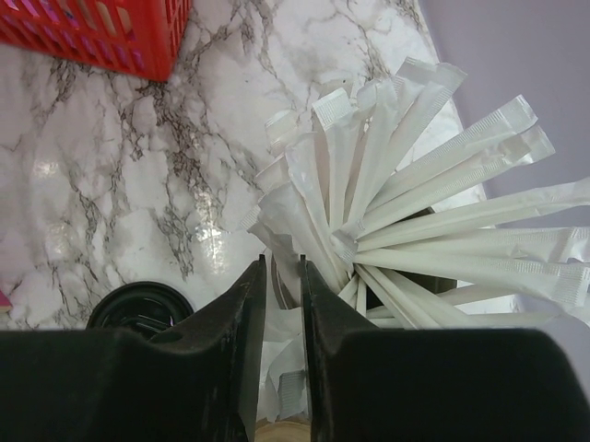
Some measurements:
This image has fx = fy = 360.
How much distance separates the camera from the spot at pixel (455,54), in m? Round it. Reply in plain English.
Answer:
The estimated depth of the spot at pixel (455,54) from the camera is 0.42 meters.
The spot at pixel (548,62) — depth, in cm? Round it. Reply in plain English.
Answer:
From where the picture was taken, the spot at pixel (548,62) is about 32 centimeters away.
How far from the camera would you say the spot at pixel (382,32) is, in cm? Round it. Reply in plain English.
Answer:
In camera coordinates, the spot at pixel (382,32) has a depth of 43 centimeters.
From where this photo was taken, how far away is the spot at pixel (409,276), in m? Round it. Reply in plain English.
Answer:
From where the picture was taken, the spot at pixel (409,276) is about 0.20 meters away.
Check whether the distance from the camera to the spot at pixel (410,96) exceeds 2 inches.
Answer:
Yep
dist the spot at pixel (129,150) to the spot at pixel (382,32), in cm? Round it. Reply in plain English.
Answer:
As the crow flies, the spot at pixel (129,150) to the spot at pixel (382,32) is 32 centimeters.
